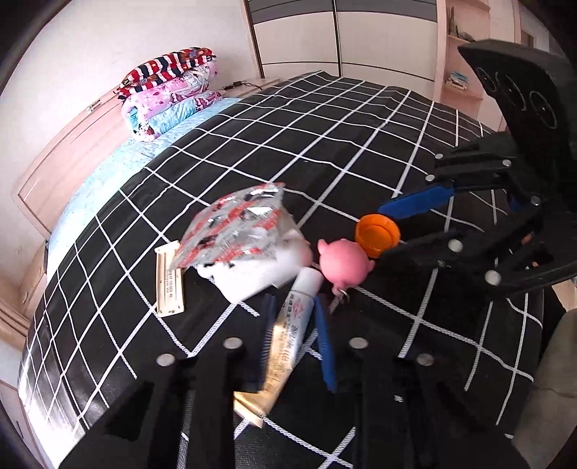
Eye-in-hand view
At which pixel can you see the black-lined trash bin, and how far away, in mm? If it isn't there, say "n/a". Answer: n/a
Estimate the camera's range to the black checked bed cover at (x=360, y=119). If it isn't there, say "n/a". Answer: The estimated depth of the black checked bed cover at (x=360, y=119) from the camera is 252 mm.
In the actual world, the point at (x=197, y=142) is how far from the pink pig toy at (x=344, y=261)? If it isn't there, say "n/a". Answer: The distance of the point at (x=197, y=142) from the pink pig toy at (x=344, y=261) is about 258 mm.
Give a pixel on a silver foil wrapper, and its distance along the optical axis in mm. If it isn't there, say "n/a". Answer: (x=234, y=227), 131 mm
